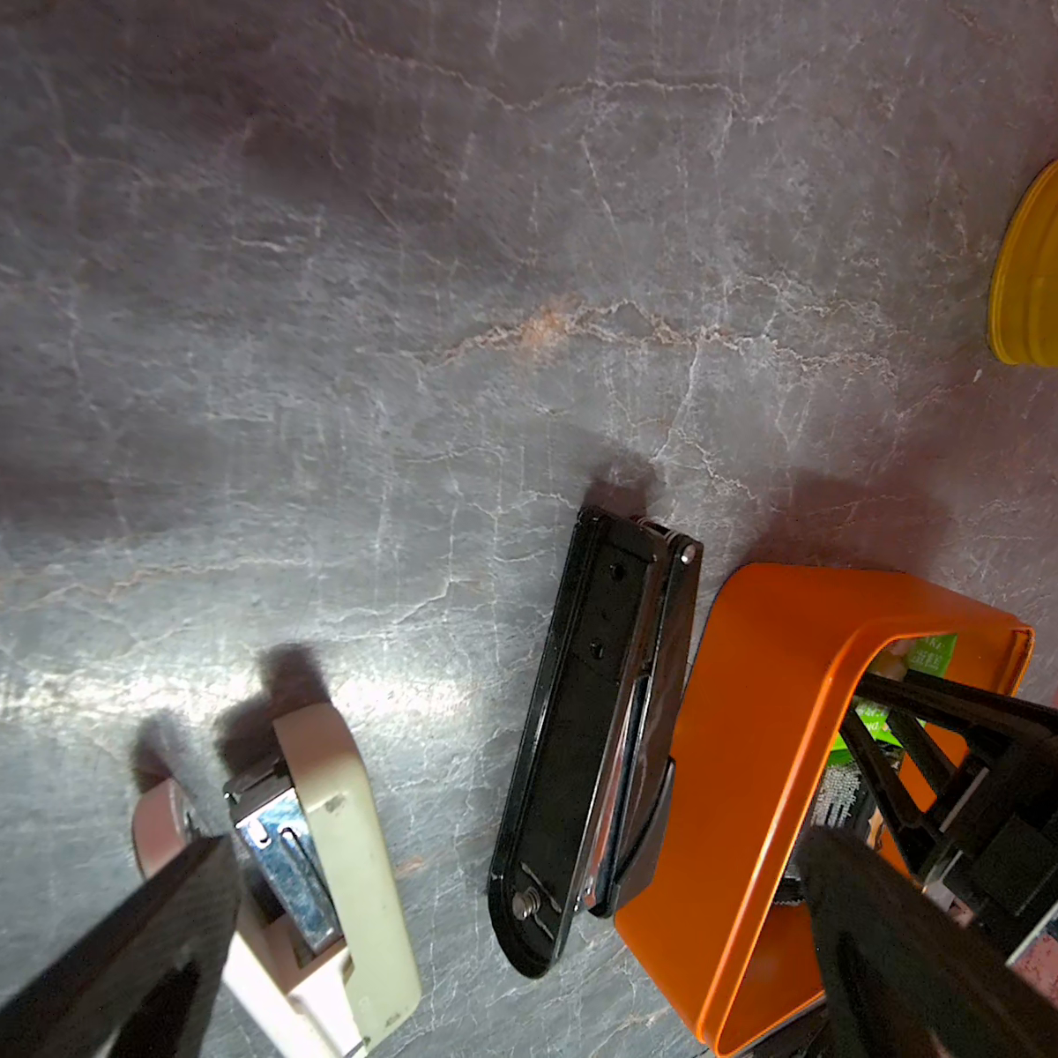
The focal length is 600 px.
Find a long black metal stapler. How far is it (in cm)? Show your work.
Pixel: (577, 846)
Edge pixels: (548, 968), (655, 525)
Span in pixels = sqrt((655 - 548)^2 + (968 - 525)^2) = 456 px
Actual span: about 14.1 cm
Depth = focal length * actual span / span in pixels = 600 * 14.1 / 456 = 18.6 cm
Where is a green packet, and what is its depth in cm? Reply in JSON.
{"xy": [930, 655], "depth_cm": 30.1}
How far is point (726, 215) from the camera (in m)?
0.187
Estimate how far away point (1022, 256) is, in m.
0.276
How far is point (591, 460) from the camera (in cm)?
18.8
